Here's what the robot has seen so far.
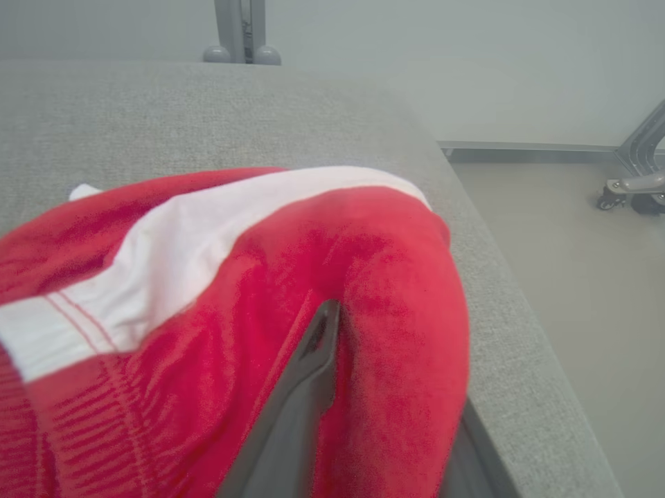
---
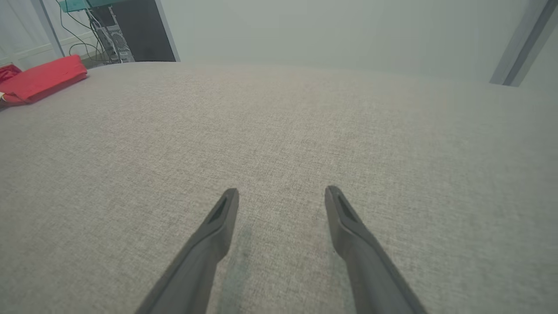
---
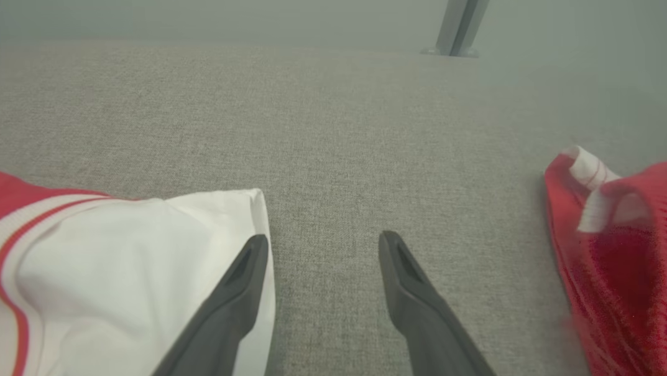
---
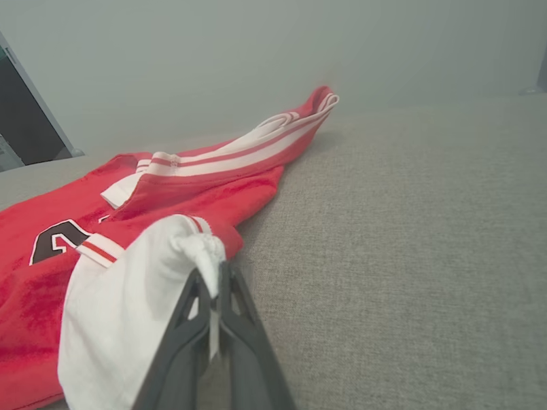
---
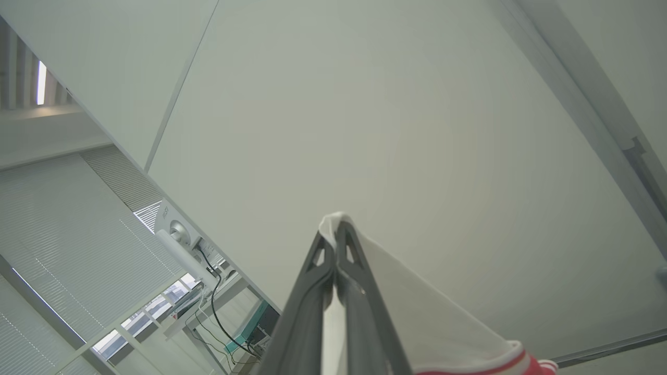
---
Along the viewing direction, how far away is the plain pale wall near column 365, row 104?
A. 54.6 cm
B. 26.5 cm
A.
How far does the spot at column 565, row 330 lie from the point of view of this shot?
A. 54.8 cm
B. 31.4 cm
A.
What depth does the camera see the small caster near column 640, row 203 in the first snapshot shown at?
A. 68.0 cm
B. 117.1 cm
A.
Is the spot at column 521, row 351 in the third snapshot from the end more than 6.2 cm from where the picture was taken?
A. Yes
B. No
A.
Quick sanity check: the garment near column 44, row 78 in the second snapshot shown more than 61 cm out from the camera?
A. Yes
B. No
B.
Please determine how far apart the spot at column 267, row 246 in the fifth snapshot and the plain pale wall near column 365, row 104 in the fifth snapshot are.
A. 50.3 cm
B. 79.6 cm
A.
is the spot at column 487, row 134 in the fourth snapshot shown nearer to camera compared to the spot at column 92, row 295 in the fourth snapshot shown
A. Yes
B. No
B.
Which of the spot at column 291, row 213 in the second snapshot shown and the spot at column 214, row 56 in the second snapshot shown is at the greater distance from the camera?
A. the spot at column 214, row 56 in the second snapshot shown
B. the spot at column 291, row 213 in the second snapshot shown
A.
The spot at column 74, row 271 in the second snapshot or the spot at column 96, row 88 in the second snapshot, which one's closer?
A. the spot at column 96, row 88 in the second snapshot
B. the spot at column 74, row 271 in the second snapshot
B.
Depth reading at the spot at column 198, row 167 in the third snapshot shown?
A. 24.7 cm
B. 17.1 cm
B.
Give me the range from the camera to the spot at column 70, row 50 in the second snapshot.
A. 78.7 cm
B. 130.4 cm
B.
